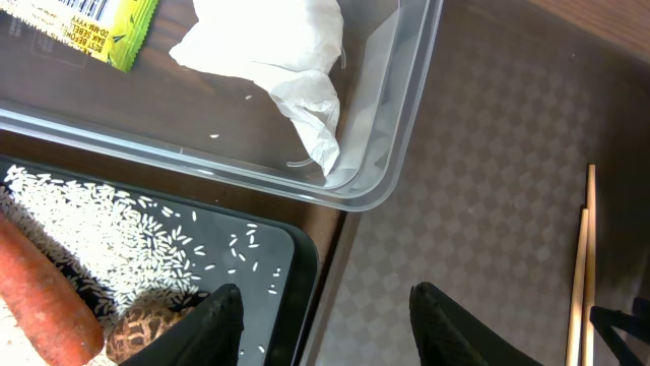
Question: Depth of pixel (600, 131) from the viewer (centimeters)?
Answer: 28.1 cm.

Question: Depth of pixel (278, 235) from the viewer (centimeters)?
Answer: 22.7 cm.

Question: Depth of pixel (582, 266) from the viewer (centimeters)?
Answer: 27.8 cm.

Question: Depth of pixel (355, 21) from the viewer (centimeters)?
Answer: 23.4 cm.

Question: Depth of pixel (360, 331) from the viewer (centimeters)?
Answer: 24.1 cm.

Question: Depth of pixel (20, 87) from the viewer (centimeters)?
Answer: 19.5 cm.

